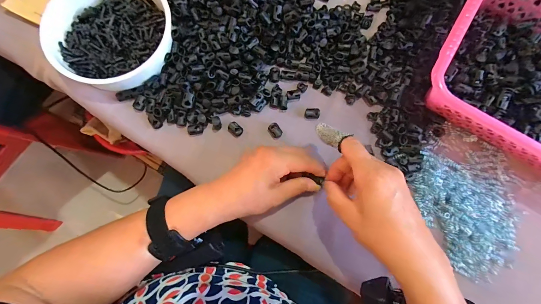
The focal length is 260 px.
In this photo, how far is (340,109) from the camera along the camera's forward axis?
0.368 m

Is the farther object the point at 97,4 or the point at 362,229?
the point at 97,4

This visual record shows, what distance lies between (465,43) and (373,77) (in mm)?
126

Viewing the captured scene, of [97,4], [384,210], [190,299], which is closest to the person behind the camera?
[384,210]

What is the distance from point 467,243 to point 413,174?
104 millimetres

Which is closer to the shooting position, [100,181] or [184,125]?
[184,125]

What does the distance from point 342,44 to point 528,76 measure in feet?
0.755

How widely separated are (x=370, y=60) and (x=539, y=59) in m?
0.210

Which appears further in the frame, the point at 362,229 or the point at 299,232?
the point at 299,232

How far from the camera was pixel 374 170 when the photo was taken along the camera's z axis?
239mm

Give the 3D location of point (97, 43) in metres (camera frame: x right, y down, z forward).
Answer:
(-0.237, -0.149, 0.354)

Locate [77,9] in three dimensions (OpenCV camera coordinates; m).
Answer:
(-0.273, -0.202, 0.367)

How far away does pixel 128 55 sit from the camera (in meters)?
0.361

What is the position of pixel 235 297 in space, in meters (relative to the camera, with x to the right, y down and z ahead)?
(-0.041, 0.172, 0.311)

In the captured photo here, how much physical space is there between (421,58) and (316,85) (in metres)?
0.150

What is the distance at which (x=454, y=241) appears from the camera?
33.4cm

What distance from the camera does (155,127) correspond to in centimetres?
35.3

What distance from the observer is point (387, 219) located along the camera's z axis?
0.232 m

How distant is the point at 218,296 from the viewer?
1.013 feet

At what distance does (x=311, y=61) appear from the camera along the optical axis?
373 mm

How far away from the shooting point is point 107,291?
0.847 feet

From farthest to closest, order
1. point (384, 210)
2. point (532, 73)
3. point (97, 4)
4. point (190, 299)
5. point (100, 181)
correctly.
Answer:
point (100, 181), point (97, 4), point (532, 73), point (190, 299), point (384, 210)

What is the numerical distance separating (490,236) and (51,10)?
2.078 ft
